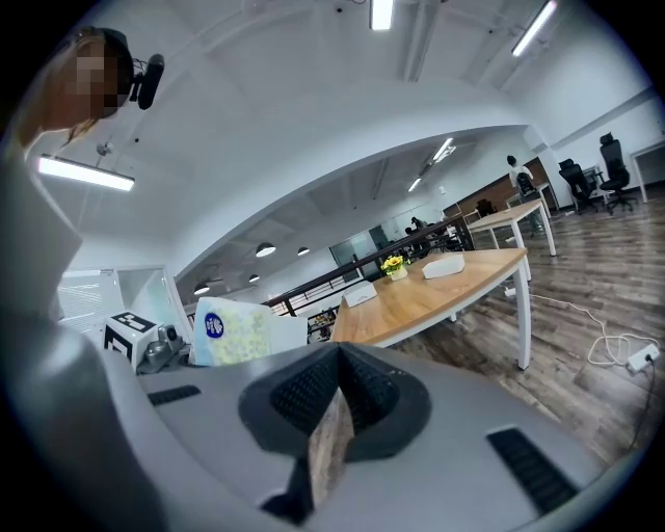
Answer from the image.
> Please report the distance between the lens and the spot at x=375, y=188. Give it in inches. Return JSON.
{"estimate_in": 232.8}
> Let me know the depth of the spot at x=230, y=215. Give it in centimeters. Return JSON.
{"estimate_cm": 194.2}
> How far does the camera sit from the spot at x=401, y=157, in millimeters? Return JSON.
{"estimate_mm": 4221}
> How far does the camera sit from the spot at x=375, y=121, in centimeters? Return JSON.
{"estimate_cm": 169.0}
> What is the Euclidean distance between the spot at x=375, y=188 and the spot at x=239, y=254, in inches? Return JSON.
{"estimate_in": 246.8}
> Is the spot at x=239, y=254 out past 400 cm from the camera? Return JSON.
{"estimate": true}
